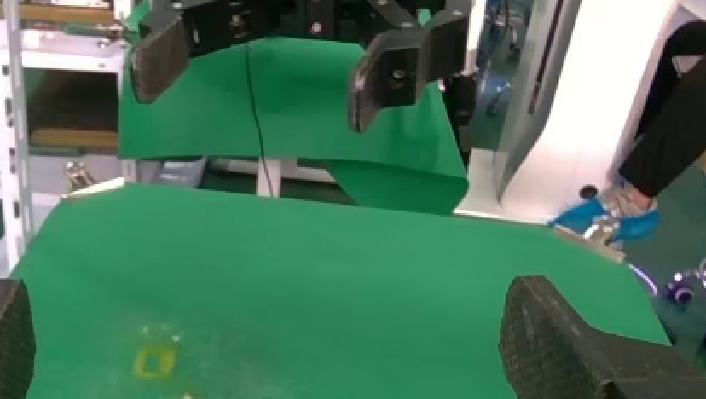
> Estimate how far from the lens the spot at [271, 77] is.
approximately 129 centimetres
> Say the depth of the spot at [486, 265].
approximately 75 centimetres
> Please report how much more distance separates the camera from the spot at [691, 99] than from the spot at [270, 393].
approximately 119 centimetres
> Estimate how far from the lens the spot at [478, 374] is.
approximately 62 centimetres
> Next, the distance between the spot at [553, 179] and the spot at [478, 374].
approximately 132 centimetres
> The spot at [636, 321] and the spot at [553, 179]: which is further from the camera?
the spot at [553, 179]
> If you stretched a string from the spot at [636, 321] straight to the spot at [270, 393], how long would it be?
approximately 35 centimetres
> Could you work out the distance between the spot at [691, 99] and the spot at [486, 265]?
approximately 118 centimetres
